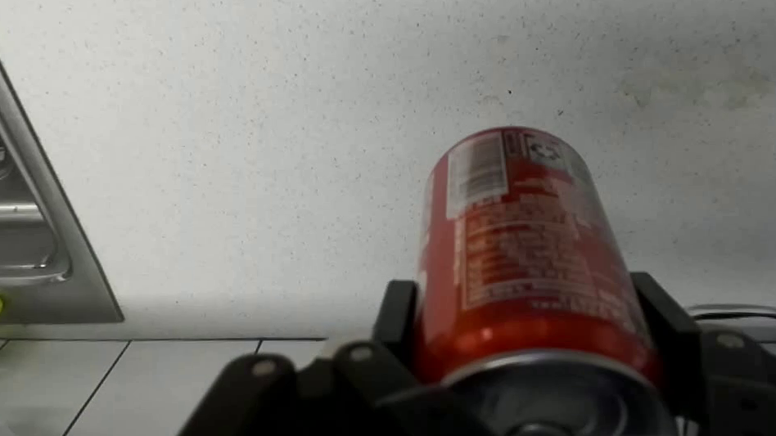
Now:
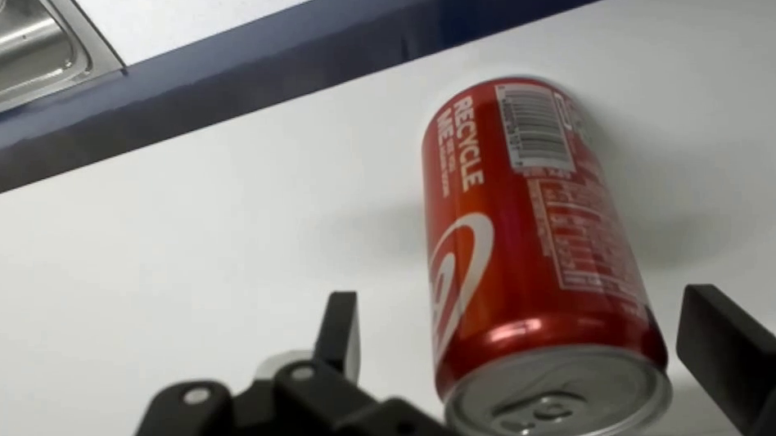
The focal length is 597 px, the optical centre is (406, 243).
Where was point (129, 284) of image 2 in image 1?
out of view
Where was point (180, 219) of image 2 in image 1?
out of view
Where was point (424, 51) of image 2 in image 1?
out of view
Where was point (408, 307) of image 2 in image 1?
out of view
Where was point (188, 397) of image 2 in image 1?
on the gripper
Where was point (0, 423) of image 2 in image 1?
out of view
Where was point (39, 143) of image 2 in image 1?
out of view
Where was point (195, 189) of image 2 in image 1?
out of view
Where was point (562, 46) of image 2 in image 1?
out of view
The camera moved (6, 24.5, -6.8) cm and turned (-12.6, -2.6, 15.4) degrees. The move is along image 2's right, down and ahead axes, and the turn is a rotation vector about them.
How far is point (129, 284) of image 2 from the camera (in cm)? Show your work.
In image 1: out of view, so can't triangulate
Depth ~ 26.3 cm
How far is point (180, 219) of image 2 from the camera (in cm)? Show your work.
In image 1: out of view, so can't triangulate
Depth ~ 23.4 cm
